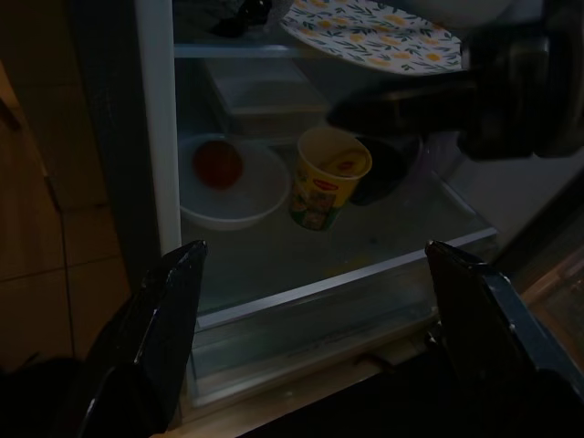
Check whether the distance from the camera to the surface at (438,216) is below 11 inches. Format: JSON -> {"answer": false}
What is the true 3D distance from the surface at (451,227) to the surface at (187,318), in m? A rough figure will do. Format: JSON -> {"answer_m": 0.53}
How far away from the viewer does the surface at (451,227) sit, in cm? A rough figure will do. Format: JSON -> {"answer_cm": 55}
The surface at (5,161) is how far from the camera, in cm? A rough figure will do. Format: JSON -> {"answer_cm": 89}
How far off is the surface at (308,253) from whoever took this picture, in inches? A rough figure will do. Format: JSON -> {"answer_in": 18}
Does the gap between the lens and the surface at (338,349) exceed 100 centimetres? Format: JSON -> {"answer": false}
